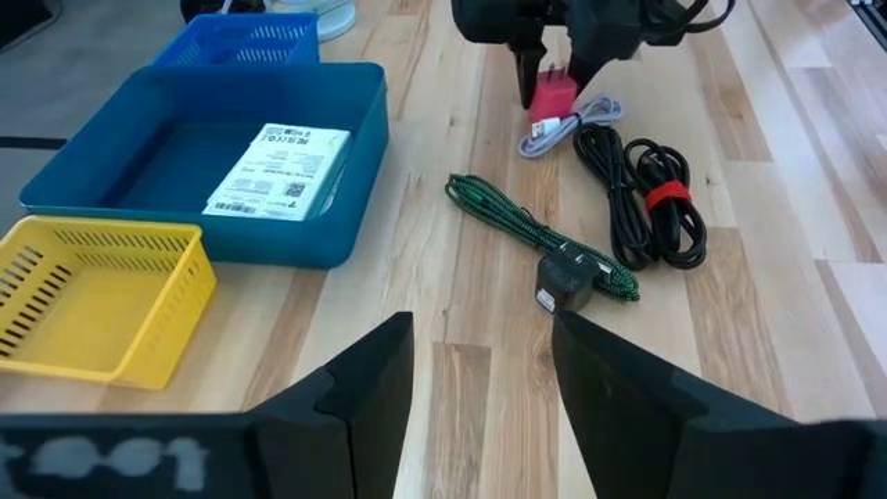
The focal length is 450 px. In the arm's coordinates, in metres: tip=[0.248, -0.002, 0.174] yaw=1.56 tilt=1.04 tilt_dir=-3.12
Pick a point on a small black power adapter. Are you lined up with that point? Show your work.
Small black power adapter: pixel (568, 270)
Going straight down, the gripper lands at: (485, 496)
Offset right in the picture ≈ 0.059 m
Offset up in the picture ≈ 0.118 m
Picture right, in the arm's axes = (cos(yaw), sin(yaw)) = (cos(1.56), sin(1.56)) = (0.011, 1.000)
Picture up, in the arm's axes = (-sin(yaw), cos(yaw)) = (-1.000, 0.011)
Move = offset right × picture right + offset up × picture up = 0.059 × (0.011, 1.000) + 0.118 × (-1.000, 0.011) = (-0.117, 0.060) m
Goal = tip + move = (0.248, -0.002) + (-0.117, 0.060) = (0.131, 0.058) m
Length of the move = √((-0.117)² + 0.060²) = 0.131 m
Lined up (within 0.02 m)? 0.131 ≥ 0.02, so no
